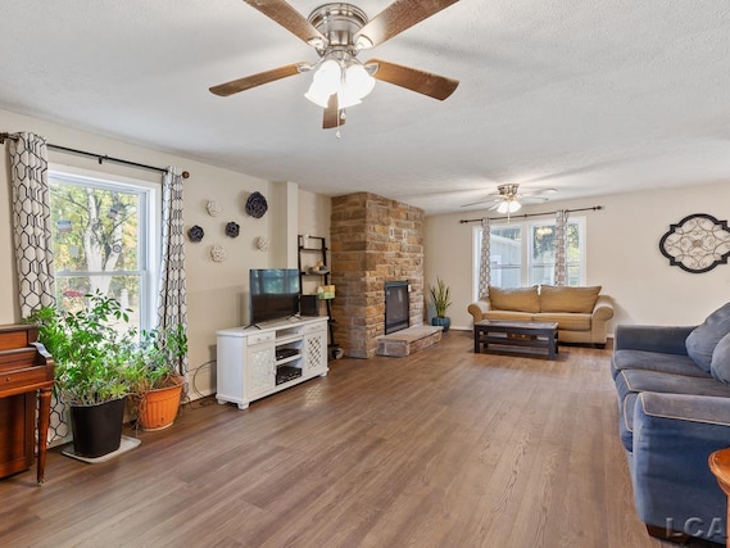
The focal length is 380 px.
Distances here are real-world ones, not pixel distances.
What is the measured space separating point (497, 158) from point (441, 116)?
4.31 ft

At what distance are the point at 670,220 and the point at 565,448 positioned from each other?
15.8 feet

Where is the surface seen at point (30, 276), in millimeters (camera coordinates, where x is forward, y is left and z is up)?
(2400, 2223, -17)

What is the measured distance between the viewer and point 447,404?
11.3 ft

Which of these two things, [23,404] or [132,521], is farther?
[23,404]

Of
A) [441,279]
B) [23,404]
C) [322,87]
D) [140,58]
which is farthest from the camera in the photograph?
[441,279]

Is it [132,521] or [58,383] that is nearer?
[132,521]

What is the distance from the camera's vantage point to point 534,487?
7.11ft

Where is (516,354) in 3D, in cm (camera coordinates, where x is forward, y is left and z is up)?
(540, -210, -113)

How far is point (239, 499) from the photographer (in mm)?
1997

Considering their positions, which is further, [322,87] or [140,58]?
[140,58]

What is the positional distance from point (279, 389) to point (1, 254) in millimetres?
2412

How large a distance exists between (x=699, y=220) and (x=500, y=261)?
9.03 ft

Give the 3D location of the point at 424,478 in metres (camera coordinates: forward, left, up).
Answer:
(2.24, -0.34, -1.20)

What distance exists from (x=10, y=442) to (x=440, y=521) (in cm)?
256

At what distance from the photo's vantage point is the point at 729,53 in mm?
1990

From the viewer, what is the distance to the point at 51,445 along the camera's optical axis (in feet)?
8.37

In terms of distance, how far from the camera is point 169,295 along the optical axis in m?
3.24

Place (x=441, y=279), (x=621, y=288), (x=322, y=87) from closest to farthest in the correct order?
1. (x=322, y=87)
2. (x=621, y=288)
3. (x=441, y=279)

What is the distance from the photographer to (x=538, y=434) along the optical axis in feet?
9.32

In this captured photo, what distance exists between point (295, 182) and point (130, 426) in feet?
9.98

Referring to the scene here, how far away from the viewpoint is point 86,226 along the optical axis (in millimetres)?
2916

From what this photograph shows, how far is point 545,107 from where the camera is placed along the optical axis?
260 centimetres
